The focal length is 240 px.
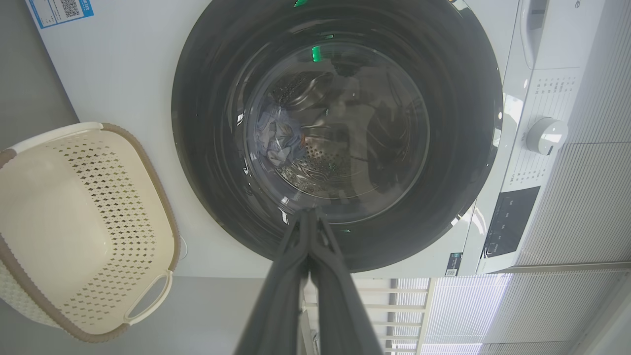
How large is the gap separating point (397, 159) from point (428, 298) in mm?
1343

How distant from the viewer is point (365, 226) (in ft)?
1.448

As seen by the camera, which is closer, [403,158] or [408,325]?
[403,158]

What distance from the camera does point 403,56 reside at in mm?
322

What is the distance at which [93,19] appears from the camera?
0.327 meters

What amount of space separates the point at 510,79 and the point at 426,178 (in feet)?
0.574

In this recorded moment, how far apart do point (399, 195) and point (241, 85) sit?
305 millimetres

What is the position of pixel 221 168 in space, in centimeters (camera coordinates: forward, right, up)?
(39.3, -15.7, 3.6)

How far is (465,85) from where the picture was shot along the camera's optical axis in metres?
0.307

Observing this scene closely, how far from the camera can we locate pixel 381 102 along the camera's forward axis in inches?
14.54

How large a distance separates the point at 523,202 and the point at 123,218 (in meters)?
0.750

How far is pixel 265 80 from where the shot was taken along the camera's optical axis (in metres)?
0.360

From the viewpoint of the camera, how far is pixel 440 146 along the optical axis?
361 millimetres

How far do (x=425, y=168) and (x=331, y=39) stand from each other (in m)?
0.239

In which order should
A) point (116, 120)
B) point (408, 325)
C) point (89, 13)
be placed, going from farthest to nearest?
1. point (408, 325)
2. point (116, 120)
3. point (89, 13)

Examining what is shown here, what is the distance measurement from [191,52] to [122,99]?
171 mm

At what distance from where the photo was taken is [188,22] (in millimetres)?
322

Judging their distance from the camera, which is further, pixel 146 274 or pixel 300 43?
pixel 146 274

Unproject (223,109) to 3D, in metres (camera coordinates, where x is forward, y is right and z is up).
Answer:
(0.355, -0.139, 0.121)

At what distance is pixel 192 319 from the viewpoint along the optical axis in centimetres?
72.3

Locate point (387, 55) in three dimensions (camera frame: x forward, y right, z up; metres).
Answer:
(0.333, 0.099, 0.188)

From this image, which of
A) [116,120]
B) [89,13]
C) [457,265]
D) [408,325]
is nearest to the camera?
[89,13]

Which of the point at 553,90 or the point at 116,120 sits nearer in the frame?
the point at 553,90
